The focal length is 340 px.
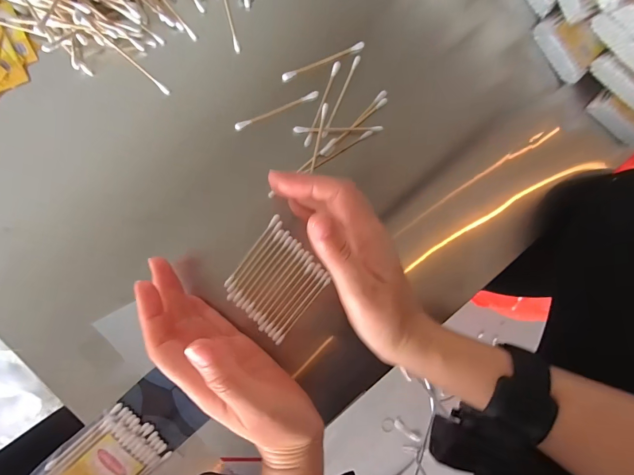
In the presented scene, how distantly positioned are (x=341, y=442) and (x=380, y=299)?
0.753 m

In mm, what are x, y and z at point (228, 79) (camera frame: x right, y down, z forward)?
(-121, -217, 466)

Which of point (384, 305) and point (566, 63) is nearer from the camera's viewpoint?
point (384, 305)

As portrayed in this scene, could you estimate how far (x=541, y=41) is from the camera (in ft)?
0.960

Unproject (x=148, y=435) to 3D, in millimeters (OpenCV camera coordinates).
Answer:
(-137, 160, 275)

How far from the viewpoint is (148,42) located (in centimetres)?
26.2

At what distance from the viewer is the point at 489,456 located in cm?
22.7

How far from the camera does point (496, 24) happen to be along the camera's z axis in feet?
1.082

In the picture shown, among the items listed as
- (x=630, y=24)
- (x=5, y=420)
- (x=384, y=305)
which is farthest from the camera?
(x=5, y=420)

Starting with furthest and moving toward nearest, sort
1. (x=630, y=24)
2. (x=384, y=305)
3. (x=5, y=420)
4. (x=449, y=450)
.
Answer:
(x=5, y=420), (x=630, y=24), (x=449, y=450), (x=384, y=305)

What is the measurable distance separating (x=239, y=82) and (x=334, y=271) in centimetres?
38.1

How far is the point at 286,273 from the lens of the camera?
281 millimetres

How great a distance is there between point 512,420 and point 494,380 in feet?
0.095

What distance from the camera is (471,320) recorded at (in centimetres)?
82.2

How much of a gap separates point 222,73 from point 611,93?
426 millimetres

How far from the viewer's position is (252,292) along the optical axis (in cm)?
27.7

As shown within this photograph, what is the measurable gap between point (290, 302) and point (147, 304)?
0.108 m

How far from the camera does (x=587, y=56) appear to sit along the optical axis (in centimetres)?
28.5

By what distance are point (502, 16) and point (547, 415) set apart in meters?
0.343

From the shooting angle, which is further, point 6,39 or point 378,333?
point 6,39

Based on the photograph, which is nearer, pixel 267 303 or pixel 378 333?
pixel 378 333

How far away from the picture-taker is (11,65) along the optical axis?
25.5 centimetres

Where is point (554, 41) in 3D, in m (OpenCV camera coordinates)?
(0.199, -0.165, 0.285)
